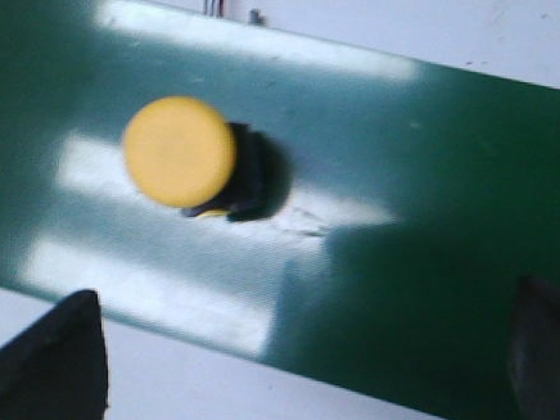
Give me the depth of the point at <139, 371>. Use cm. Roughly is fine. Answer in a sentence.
The photo places the point at <139, 371> at a depth of 36 centimetres.
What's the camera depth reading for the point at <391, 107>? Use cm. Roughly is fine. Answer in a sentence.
Looking through the camera, the point at <391, 107> is about 28 centimetres away.
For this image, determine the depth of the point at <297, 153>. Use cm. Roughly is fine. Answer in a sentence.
The z-distance from the camera to the point at <297, 153> is 28 centimetres.
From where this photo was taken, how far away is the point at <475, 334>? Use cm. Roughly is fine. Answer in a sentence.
The point at <475, 334> lies at roughly 27 centimetres from the camera.
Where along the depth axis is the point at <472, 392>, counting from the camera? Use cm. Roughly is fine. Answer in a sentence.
The range from the camera to the point at <472, 392> is 27 centimetres.
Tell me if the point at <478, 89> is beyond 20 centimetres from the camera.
Yes.
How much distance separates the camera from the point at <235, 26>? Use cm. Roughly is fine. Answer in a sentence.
The distance between the lens and the point at <235, 26> is 29 centimetres.
